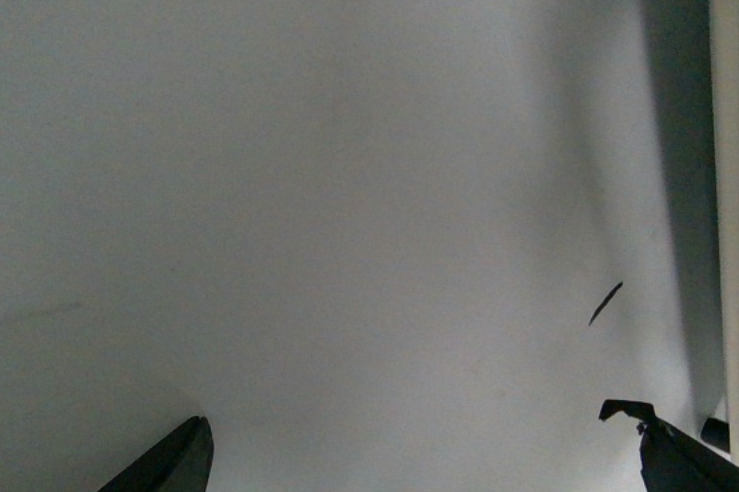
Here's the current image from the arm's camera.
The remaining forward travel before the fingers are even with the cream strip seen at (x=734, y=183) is 7.1 cm.
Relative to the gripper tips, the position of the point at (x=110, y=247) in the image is higher.
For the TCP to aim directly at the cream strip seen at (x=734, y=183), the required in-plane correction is 9.6 cm right and 2.5 cm up.
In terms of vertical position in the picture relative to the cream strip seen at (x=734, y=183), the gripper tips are further down.
